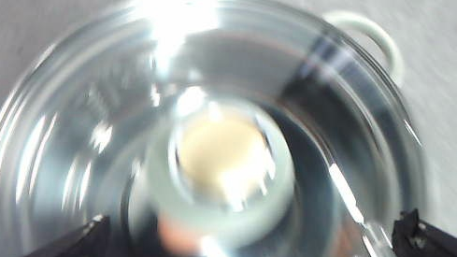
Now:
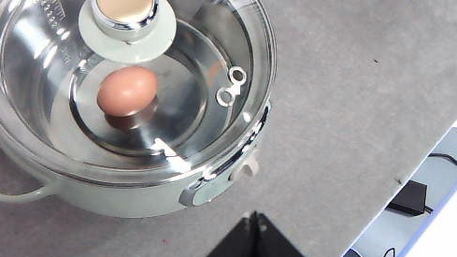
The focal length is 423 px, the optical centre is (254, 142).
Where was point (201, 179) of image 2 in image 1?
out of view
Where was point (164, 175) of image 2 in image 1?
out of view
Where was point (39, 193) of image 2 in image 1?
out of view
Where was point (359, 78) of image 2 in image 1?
out of view
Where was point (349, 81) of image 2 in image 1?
out of view
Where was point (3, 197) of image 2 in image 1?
out of view
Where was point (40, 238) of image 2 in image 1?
out of view
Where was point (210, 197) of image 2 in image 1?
out of view
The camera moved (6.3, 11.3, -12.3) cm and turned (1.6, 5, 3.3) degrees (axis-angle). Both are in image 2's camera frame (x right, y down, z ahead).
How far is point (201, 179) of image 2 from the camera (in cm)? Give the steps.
Same point in image 1: out of view, so can't triangulate
Depth ≈ 35.0 cm
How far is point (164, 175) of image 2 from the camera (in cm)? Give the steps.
Same point in image 1: out of view, so can't triangulate
Depth ≈ 32.6 cm
